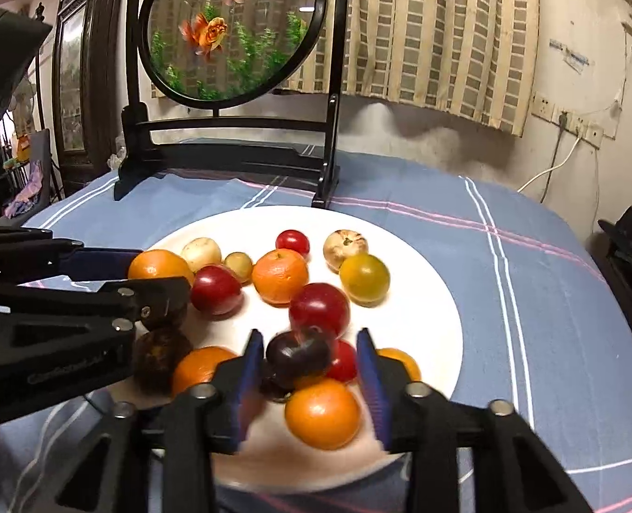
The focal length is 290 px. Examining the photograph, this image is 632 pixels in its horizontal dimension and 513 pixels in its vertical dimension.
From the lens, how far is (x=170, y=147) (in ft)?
1.333

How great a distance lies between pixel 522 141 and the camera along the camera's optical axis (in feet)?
2.395

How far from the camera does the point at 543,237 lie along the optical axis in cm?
31.2

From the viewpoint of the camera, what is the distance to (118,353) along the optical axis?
0.203ft

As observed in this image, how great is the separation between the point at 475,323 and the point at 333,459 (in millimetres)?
159

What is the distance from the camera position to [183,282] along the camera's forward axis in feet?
0.446

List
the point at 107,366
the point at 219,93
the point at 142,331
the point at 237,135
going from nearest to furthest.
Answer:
the point at 107,366, the point at 142,331, the point at 219,93, the point at 237,135

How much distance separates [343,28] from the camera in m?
0.257

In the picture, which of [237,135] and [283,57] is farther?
[237,135]

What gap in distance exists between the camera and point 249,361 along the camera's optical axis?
96 millimetres

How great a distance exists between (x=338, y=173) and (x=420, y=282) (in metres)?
0.254

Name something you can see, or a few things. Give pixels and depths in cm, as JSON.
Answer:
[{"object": "dark plum", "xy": [296, 354], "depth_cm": 12.2}]

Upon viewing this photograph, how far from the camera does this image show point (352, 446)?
12.5cm

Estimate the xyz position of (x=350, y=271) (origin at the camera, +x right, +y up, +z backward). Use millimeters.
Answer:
(26, -11, -216)

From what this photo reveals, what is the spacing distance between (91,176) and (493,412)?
1707mm

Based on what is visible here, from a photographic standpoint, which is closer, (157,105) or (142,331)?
(142,331)

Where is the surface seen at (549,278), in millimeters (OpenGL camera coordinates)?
(267, -22, -245)

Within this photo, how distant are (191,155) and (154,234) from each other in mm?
178
